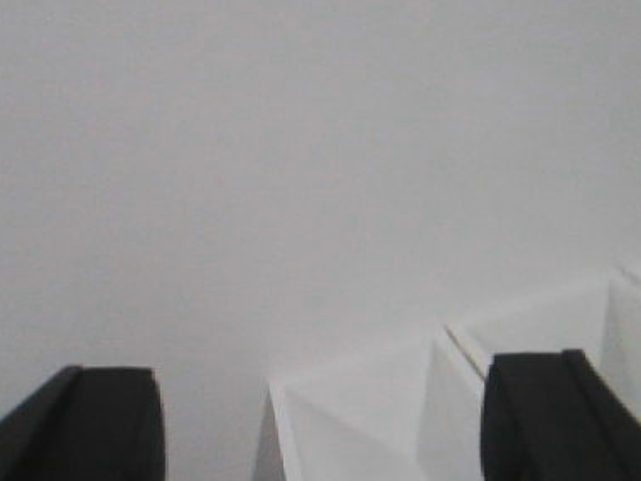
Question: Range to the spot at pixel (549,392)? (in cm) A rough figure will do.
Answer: Depth: 10 centimetres.

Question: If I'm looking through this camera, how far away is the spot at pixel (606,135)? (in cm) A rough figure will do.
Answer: Somewhere near 68 centimetres.

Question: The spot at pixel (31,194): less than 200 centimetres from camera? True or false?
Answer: True.

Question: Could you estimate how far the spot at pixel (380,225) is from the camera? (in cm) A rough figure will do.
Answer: 67 centimetres, roughly.

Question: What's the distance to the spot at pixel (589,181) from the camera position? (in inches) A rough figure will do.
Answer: 27 inches.

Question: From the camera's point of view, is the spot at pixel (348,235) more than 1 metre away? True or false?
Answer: False.

